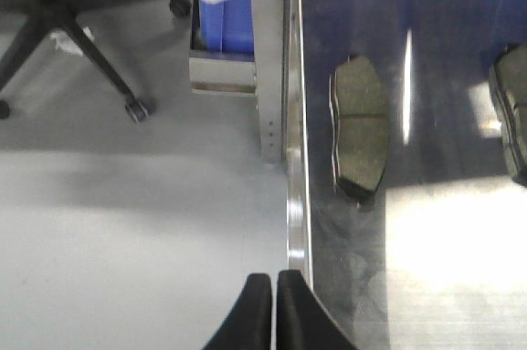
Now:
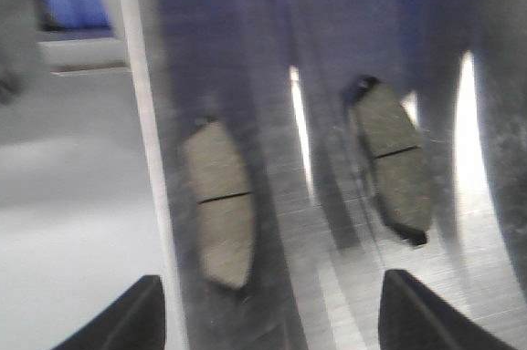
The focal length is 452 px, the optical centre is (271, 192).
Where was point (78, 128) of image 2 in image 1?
[195, 150]
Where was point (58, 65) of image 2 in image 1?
[197, 83]
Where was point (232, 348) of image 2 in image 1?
[352, 248]
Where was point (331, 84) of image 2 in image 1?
[473, 44]
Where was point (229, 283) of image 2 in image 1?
[361, 184]
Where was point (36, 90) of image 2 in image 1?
[168, 113]
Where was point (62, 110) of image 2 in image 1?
[185, 132]
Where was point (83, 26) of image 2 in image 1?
[226, 51]
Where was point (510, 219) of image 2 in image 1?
out of view
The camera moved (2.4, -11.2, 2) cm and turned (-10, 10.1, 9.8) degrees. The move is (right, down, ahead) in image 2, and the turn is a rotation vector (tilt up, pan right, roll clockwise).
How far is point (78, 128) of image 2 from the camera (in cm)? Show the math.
In image 1: (195, 150)
Lens distortion: small
Corrected for the turn = (195, 150) rotated by (10, -10.1, -9.8) degrees = (92, 86)
Shift in y = 86 - 128 = -42 px
Pixels from centre = 86 - 192 = -106 px
Depth = (focal length * move down - pixels from centre * move ahead) / shift = (452 * (-11.2) - (-106) * 2) / (-42) = (-5062.4 - (-212)) / (-42) = -4850.4 / (-42) = 115.5 cm
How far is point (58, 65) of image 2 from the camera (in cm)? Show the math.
In image 1: (197, 83)
Lens distortion: small
Corrected for the turn = (197, 83) rotated by (10, -10.1, -9.8) degrees = (78, 10)
Shift in y = 10 - 65 = -55 px
Pixels from centre = 10 - 192 = -182 px
Depth = (focal length * move down - pixels from centre * move ahead) / shift = (452 * (-11.2) - (-182) * 2) / (-55) = (-5062.4 - (-364)) / (-55) = -4698.4 / (-55) = 85.4 cm
